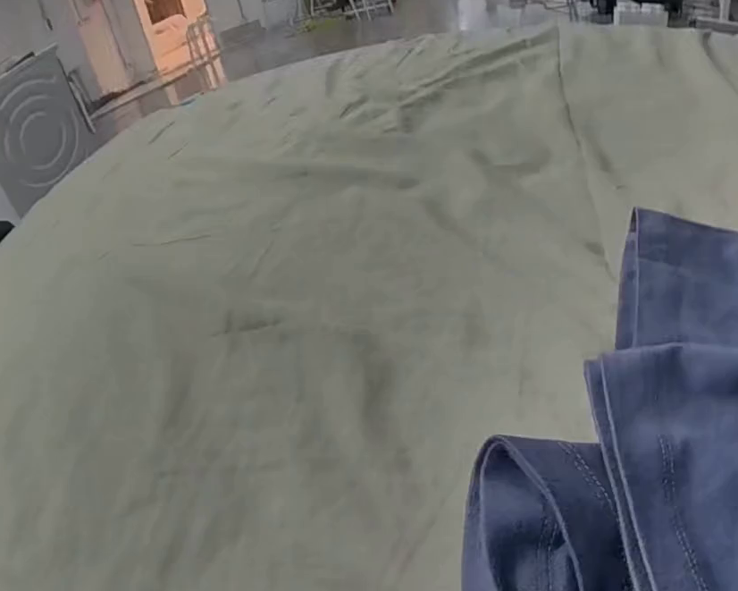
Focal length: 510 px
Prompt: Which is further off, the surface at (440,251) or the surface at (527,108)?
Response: surface at (527,108)

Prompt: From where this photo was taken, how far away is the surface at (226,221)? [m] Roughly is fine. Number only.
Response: 0.40

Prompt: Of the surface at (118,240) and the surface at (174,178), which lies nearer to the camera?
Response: surface at (118,240)

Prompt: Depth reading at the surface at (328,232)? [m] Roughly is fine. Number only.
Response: 0.33

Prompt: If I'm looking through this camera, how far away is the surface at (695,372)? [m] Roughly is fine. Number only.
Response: 0.14

